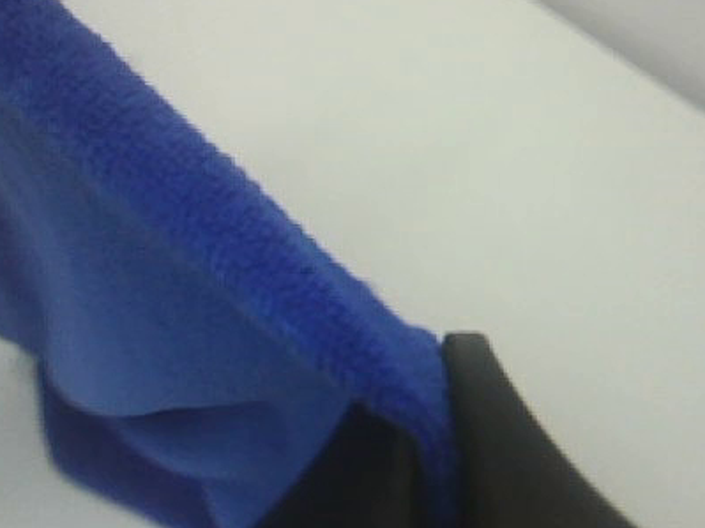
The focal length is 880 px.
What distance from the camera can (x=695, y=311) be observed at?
626mm

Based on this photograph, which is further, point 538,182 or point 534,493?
point 538,182

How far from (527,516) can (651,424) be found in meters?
0.526

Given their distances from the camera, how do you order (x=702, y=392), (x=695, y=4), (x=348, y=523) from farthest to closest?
(x=695, y=4)
(x=702, y=392)
(x=348, y=523)

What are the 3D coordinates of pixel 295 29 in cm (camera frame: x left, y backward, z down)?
(4.5, -69.2, -18.6)

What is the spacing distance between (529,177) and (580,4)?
22.1 centimetres

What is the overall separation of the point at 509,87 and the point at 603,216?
138 mm

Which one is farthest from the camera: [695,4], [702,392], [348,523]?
[695,4]

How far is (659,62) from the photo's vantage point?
76.2cm

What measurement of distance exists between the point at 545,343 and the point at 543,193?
0.426 feet

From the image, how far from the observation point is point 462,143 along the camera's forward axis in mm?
665

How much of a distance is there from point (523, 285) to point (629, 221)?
4.72 inches

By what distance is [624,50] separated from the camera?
0.776 meters

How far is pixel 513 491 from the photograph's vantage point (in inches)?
3.19

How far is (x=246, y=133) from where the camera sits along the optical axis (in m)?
0.620

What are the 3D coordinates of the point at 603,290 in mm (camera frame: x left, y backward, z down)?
(-177, -618, 19)

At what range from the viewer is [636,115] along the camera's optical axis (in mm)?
735

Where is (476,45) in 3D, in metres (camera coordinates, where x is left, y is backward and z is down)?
(-0.105, -0.736, -0.187)

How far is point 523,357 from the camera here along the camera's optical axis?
0.572 m

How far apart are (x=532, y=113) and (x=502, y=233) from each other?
13.4cm

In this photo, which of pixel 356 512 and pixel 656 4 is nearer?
pixel 356 512

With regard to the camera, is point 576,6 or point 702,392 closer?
point 702,392

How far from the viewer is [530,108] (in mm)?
707
